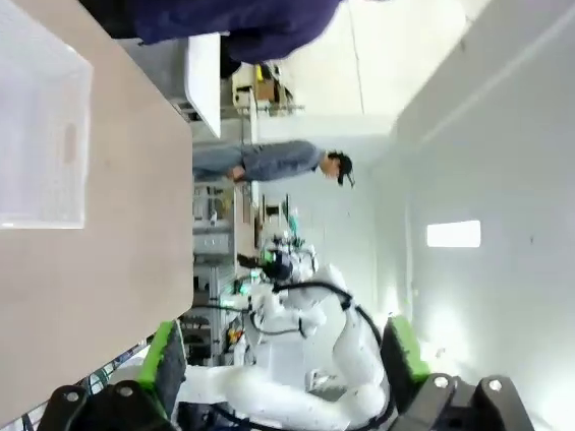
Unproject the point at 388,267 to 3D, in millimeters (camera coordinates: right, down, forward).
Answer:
(1193, 619, 4228)

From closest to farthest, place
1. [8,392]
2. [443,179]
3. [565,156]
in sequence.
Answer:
[8,392], [565,156], [443,179]

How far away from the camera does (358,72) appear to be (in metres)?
3.882

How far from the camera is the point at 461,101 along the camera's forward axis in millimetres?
2414

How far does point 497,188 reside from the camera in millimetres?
2051

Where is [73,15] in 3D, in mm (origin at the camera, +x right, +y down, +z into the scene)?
(-324, -306, 437)

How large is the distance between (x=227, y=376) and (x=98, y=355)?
0.463m

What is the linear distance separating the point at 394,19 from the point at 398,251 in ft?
8.702

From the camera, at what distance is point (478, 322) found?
2.226 m

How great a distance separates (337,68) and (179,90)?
122.79 inches

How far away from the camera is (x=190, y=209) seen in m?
1.128

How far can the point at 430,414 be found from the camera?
8.3cm

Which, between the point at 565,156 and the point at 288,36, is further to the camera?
the point at 565,156

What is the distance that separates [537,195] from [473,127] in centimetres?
82.2

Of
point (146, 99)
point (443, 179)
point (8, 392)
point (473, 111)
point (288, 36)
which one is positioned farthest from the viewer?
point (443, 179)

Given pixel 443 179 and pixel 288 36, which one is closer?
pixel 288 36

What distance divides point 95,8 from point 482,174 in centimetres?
233.2

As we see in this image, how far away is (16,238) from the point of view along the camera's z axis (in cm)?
34.9

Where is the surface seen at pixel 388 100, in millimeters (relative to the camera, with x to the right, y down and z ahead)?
(1129, -1280, 3872)

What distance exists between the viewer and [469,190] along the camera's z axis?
7.887 ft

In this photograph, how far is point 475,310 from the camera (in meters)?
2.281

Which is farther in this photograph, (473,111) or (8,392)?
(473,111)

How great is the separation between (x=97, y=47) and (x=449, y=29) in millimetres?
4284
